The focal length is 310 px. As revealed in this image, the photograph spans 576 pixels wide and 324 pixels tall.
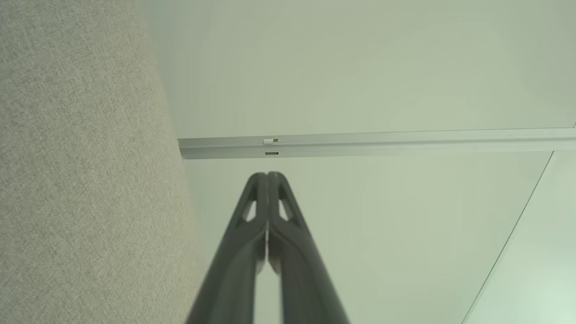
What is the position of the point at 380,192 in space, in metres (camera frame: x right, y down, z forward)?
(0.236, 0.079, 0.812)

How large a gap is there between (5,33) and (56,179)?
0.09 meters

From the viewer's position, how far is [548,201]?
2.734 feet

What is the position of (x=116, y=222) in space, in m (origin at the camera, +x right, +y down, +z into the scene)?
(-0.141, 0.050, 0.238)

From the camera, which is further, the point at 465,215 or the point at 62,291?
the point at 465,215

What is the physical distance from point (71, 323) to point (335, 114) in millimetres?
610

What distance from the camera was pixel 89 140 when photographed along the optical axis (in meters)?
0.21

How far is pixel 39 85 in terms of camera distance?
16.3 cm

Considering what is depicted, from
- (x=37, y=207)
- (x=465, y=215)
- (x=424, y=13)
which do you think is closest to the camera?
(x=37, y=207)

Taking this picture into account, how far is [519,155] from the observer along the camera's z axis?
2.435 feet

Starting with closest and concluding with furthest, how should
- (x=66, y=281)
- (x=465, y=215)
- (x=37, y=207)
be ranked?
(x=37, y=207) < (x=66, y=281) < (x=465, y=215)

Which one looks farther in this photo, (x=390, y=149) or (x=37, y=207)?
(x=390, y=149)

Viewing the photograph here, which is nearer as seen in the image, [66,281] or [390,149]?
[66,281]

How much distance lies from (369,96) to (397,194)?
0.940 feet

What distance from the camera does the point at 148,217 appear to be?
0.30 metres

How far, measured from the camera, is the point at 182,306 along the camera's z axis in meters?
0.39

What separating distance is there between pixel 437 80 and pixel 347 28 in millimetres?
218

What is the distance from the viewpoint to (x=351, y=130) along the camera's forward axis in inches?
28.18

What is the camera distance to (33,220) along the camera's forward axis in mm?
157

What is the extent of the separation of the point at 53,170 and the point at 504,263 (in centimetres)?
115.1

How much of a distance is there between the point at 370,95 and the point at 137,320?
1.940 feet

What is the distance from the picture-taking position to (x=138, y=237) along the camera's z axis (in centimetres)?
27.4

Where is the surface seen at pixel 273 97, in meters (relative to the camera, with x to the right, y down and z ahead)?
(-0.033, -0.144, 0.681)
